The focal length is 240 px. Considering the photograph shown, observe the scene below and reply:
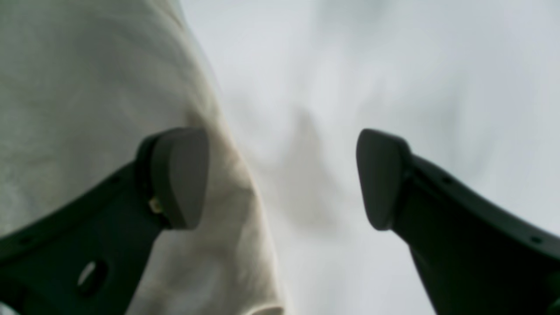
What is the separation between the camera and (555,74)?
0.551ft

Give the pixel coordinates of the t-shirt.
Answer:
(88, 88)

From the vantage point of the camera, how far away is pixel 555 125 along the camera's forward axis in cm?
16.9
